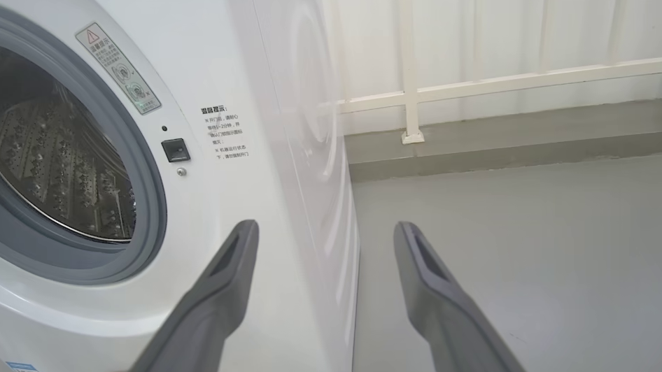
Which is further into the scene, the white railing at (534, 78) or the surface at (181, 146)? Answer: white railing at (534, 78)
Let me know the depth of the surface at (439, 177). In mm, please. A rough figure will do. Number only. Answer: 1030
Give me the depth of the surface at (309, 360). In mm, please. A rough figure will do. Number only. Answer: 421
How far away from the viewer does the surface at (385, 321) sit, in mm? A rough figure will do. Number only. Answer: 654
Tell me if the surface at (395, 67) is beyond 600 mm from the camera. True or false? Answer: true
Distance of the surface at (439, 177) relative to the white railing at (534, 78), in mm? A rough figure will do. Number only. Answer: 376
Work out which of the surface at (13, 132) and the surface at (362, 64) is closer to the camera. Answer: surface at (13, 132)
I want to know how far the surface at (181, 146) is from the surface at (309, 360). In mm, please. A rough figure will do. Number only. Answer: 295
